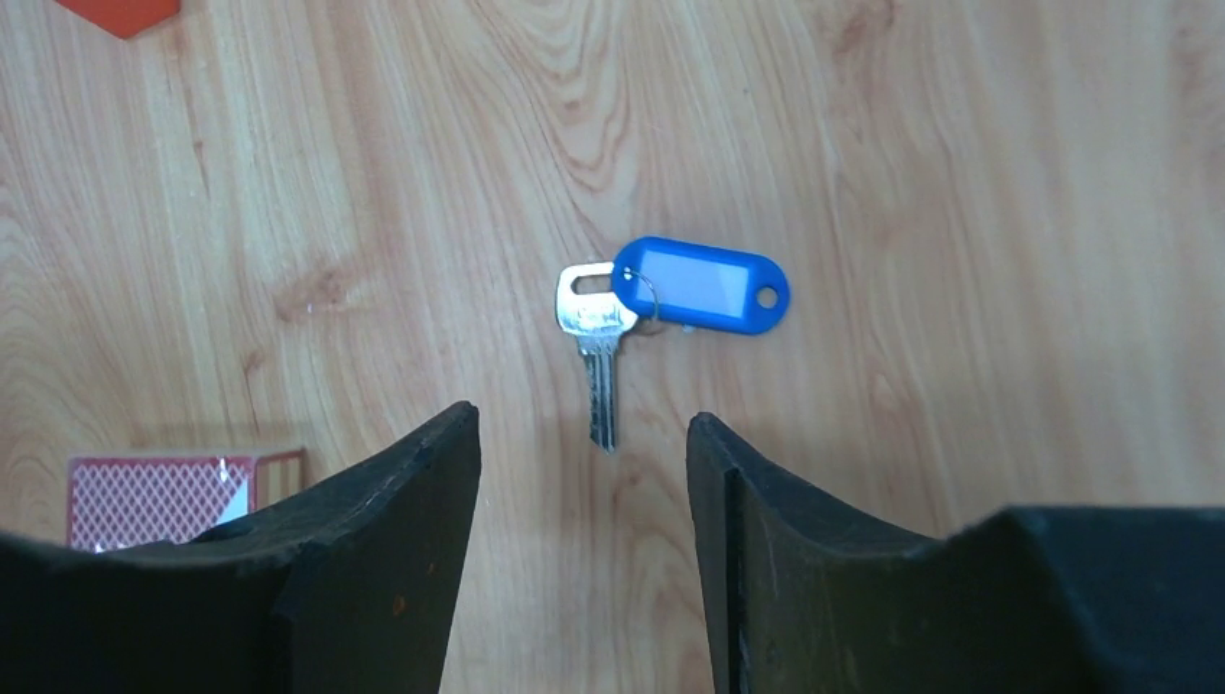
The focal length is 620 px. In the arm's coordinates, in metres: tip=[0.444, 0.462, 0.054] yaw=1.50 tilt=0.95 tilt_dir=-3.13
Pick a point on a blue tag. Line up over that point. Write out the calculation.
Blue tag: pixel (712, 288)
Going straight down, the gripper lands at: (598, 413)
Gap right in the picture ~ 0.033 m
Gap up in the picture ~ 0.033 m
Picture right, in the arm's axes = (cos(yaw), sin(yaw)) = (cos(1.50), sin(1.50)) = (0.071, 0.997)
Picture up, in the arm's axes = (-sin(yaw), cos(yaw)) = (-0.997, 0.071)
Move = gap right * picture right + gap up * picture up = 0.033 * (0.071, 0.997) + 0.033 * (-0.997, 0.071) = (-0.031, 0.035) m
Goal = tip + move = (0.444, 0.462) + (-0.031, 0.035) = (0.413, 0.497) m
Length of the move = sqrt((-0.031)**2 + 0.035**2) = 0.047 m
Lined up before the move (within 0.02 m)? 0.047 >= 0.02, so no
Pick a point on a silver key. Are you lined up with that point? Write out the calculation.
Silver key: pixel (597, 318)
Going straight down, the gripper lands at: (598, 413)
Gap right in the picture ~ 0.000 m
Gap up in the picture ~ 0.026 m
Picture right, in the arm's axes = (cos(yaw), sin(yaw)) = (cos(1.50), sin(1.50)) = (0.071, 0.997)
Picture up, in the arm's axes = (-sin(yaw), cos(yaw)) = (-0.997, 0.071)
Move = gap right * picture right + gap up * picture up = 0.000 * (0.071, 0.997) + 0.026 * (-0.997, 0.071) = (-0.026, 0.002) m
Goal = tip + move = (0.444, 0.462) + (-0.026, 0.002) = (0.418, 0.464) m
Length of the move = sqrt((-0.026)**2 + 0.002**2) = 0.026 m
Lined up (within 0.02 m)? 0.026 >= 0.02, so no
